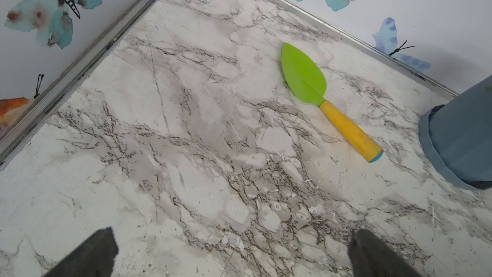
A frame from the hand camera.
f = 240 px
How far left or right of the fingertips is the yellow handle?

Right 18.7 centimeters

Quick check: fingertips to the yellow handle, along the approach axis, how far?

22.2 centimeters

